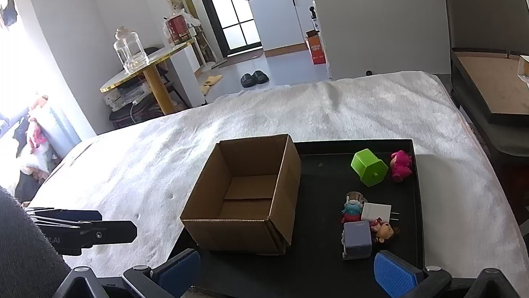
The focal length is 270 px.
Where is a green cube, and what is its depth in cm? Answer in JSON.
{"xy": [370, 168], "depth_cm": 42.0}
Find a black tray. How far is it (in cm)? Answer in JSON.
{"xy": [310, 280], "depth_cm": 35.2}
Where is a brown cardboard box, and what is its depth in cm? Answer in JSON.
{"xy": [241, 204], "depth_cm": 48.0}
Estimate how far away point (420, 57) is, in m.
1.414
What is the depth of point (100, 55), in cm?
142.5
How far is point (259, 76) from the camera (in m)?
2.116
